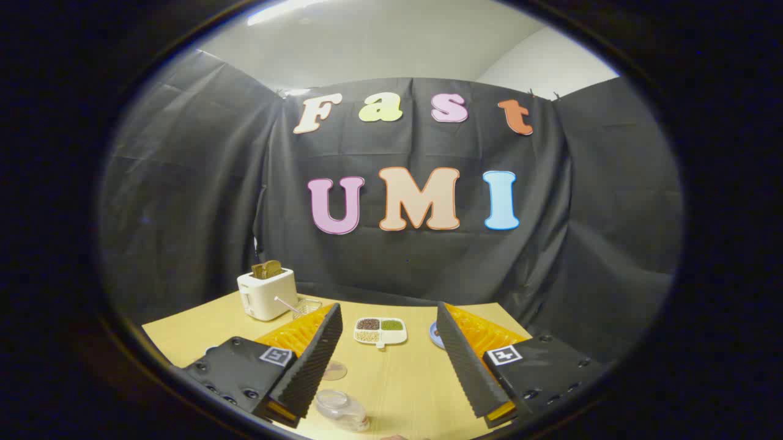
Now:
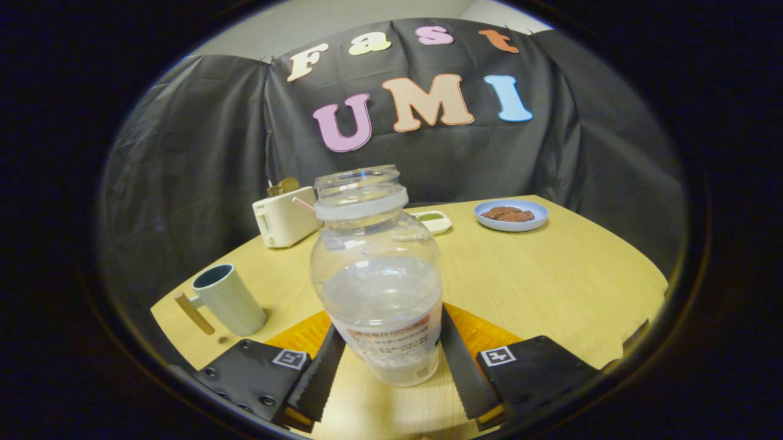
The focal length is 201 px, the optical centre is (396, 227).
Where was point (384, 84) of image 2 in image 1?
[381, 172]
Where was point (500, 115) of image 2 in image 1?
[486, 222]
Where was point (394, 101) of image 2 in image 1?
[386, 194]
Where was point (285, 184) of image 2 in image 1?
[268, 266]
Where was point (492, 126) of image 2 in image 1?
[475, 233]
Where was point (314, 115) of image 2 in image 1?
[309, 185]
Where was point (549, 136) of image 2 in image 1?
[530, 244]
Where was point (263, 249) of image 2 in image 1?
[244, 314]
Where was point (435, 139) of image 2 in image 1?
[417, 240]
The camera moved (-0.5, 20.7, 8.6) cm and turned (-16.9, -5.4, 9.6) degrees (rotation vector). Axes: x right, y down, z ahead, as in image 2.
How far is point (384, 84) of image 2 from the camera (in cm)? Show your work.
In image 1: (381, 172)
Lens distortion: too large to triangulate
Depth by eye: about 66.9 cm
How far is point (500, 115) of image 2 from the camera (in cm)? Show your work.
In image 1: (486, 222)
Lens distortion: too large to triangulate
Depth by eye: about 60.7 cm
